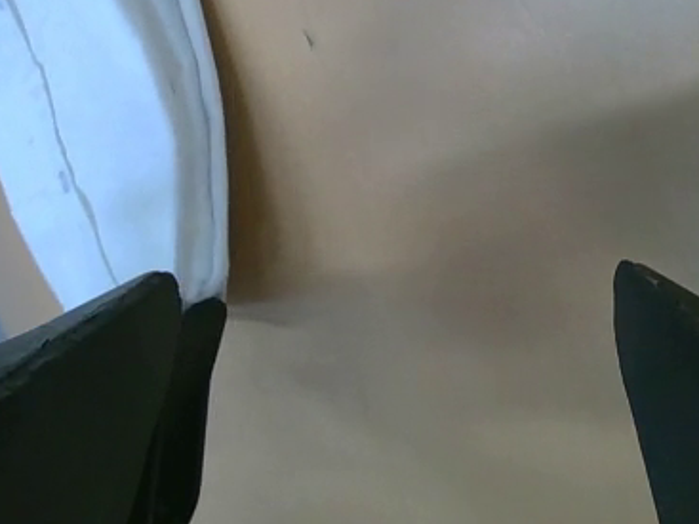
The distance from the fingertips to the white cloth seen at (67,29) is 8.4 inches.
